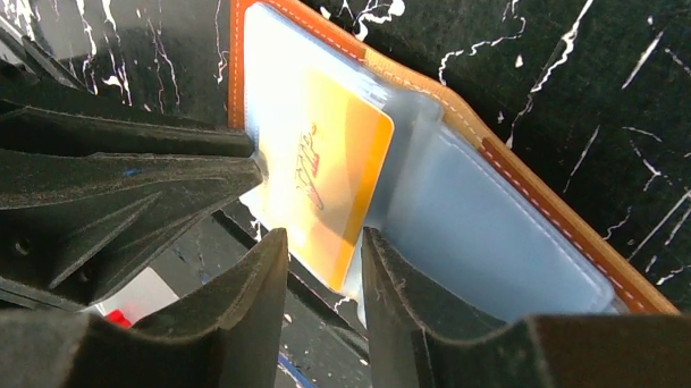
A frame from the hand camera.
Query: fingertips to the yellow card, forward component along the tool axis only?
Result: 1.7 cm along the approach axis.
